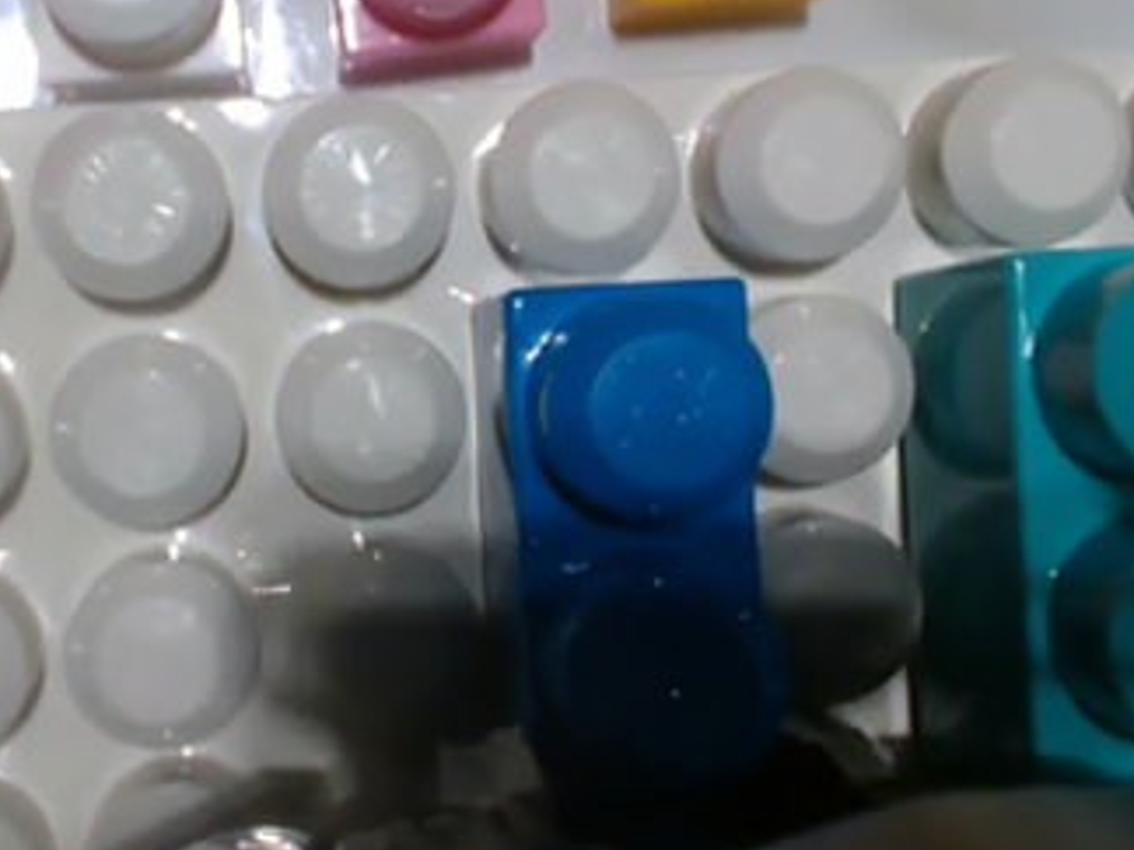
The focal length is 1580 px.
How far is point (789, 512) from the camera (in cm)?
23.4
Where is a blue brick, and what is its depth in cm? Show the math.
Position in the image: (635, 533)
Edges: (623, 283), (652, 797)
Apparent span = √((652 − 623)² + (797 − 283)²) = 515 px
Real span ≈ 6.0 cm
Distance = focal length × real span / apparent span = 1580 × 6.0 / 515 = 18.4 cm
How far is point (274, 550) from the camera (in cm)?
23.2
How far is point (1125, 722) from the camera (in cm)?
20.0
